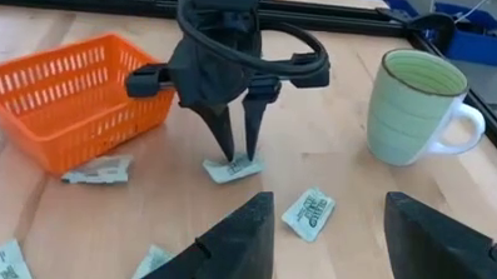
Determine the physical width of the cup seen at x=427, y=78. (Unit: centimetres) 9.7 cm or so.
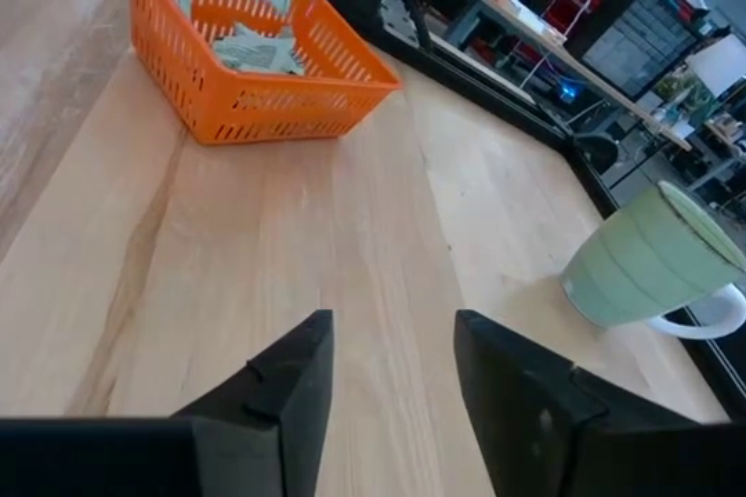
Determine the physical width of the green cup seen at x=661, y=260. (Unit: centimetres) 12.1 cm or so.
